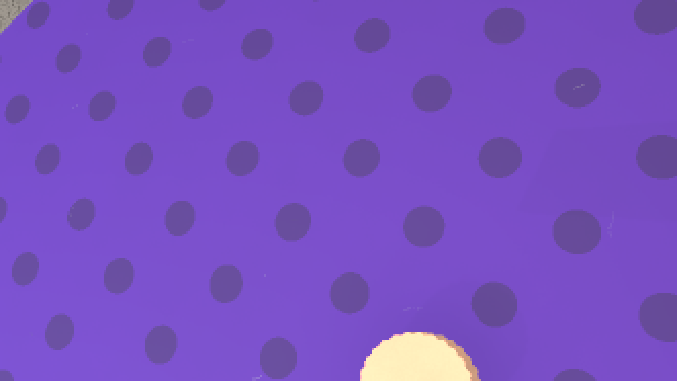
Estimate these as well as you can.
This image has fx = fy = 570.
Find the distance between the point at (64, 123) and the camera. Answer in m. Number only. 0.294
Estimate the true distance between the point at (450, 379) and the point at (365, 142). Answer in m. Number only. 0.101
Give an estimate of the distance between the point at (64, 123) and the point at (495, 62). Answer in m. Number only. 0.215
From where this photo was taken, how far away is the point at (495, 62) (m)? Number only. 0.228
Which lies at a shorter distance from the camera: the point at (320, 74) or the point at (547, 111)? point at (547, 111)
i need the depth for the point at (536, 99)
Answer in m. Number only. 0.219
